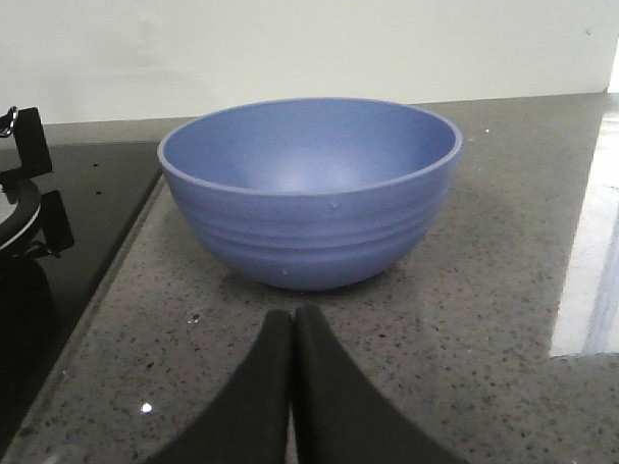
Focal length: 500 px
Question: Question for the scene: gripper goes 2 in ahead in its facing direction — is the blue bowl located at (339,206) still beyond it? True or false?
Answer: true

